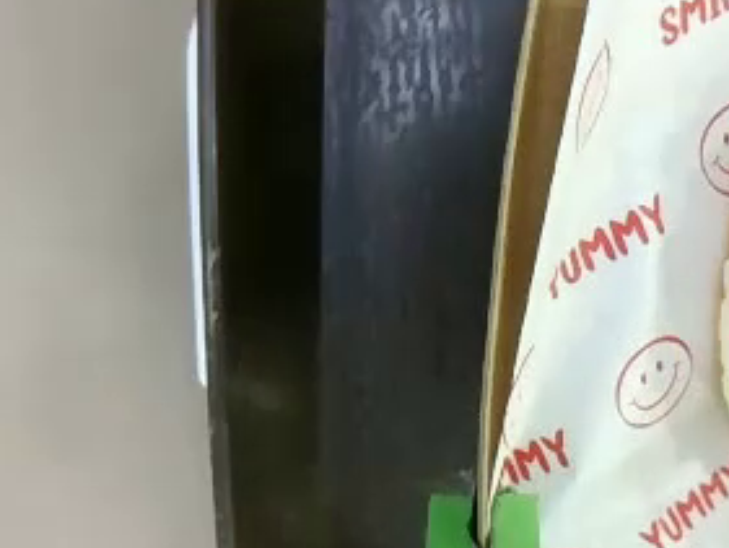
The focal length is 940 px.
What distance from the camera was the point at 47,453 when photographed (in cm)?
44.2

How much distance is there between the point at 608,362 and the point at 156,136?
0.916 ft

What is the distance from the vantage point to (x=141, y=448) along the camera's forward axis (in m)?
0.437

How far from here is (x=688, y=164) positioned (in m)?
0.157

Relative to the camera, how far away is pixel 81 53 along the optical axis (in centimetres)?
38.7

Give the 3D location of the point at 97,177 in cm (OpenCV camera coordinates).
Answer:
(-11.6, -4.2, 40.2)

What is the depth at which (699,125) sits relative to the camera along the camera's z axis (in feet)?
0.508

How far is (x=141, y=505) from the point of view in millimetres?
446

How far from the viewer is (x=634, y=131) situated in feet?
0.508

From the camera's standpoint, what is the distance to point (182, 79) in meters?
0.388

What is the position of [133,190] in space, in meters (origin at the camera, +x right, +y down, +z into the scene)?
(-0.100, -0.036, 0.402)

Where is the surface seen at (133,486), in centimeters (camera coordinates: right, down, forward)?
(-11.3, 10.2, 44.4)

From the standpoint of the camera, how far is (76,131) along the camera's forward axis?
396 mm
